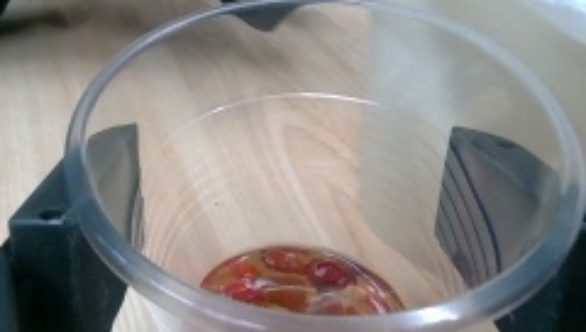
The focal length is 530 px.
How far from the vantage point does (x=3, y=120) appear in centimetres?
22.2

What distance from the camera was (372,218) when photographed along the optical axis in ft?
0.53

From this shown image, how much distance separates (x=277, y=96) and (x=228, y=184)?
0.03 metres

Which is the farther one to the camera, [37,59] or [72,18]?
[72,18]

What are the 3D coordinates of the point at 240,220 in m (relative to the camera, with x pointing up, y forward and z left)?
(-0.016, 0.153, 0.015)

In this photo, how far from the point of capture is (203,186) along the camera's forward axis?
129 millimetres

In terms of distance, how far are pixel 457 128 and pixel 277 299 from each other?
6.4 cm

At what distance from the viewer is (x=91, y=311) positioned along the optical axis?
0.239ft

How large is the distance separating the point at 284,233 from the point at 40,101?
0.464 ft

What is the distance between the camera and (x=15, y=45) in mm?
266

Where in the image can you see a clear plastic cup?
(325, 252)

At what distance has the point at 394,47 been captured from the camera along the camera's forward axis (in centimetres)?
10.9

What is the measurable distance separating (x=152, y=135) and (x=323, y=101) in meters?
0.04

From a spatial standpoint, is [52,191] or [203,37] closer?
[52,191]

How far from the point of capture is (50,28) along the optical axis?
27.8 cm

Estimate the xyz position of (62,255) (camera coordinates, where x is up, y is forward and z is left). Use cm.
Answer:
(-1.2, 6.7, 3.0)

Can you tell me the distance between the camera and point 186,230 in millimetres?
131

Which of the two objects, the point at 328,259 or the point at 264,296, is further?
the point at 328,259
